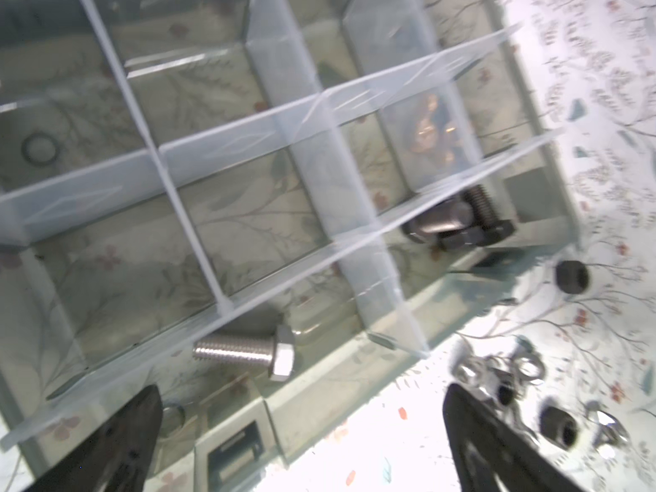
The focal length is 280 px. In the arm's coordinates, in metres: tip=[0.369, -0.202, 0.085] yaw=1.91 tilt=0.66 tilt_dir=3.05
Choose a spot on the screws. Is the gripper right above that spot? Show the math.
Screws: at (247, 351)
Where the gripper would land: (271, 359)
Offset right in the picture ≈ -0.011 m
Offset up in the picture ≈ 0.004 m
Picture right, in the arm's axes = (cos(yaw), sin(yaw)) = (cos(1.91), sin(1.91)) = (-0.333, 0.943)
Picture up, in the arm's axes = (-sin(yaw), cos(yaw)) = (-0.943, -0.333)
Move = offset right × picture right + offset up × picture up = -0.011 × (-0.333, 0.943) + 0.004 × (-0.943, -0.333) = (0.000, -0.012) m
Goal = tip + move = (0.369, -0.202) + (0.000, -0.012) = (0.369, -0.214) m
Length of the move = √(0.000² + (-0.012)²) = 0.012 m
Lined up (within 0.02 m)? 0.012 < 0.02, so yes
